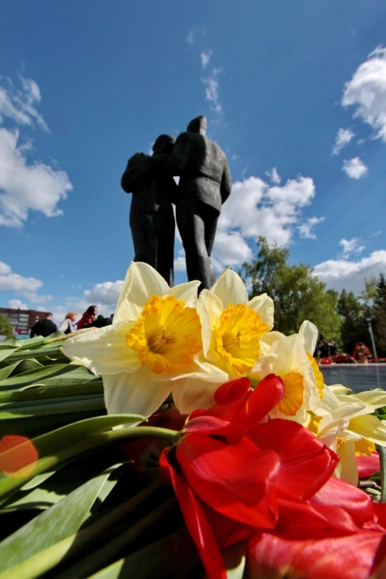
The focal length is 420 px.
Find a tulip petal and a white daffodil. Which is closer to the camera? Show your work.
Tulip petal: pixel (231, 477), depth ≈ 22.6 cm
White daffodil: pixel (148, 346), depth ≈ 25.5 cm
Compare the depths: 22.6 < 25.5
Answer: tulip petal
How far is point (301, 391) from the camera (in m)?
0.256
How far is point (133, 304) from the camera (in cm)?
26.1
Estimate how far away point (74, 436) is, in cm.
23.2
